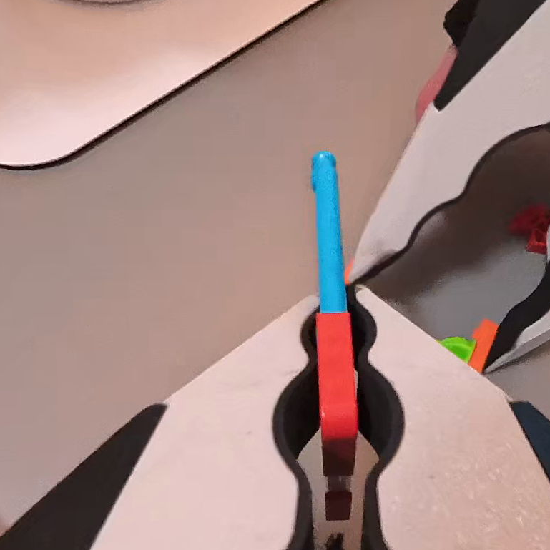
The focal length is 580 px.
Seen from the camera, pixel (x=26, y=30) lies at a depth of 265 millimetres.
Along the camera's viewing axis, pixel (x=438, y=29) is 305 millimetres out.
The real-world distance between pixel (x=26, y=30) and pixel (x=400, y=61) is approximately 163 millimetres.
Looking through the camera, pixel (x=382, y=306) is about 119 millimetres away.
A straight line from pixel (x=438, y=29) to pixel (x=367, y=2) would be 38 millimetres long.
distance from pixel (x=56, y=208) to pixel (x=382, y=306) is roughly 150 millimetres
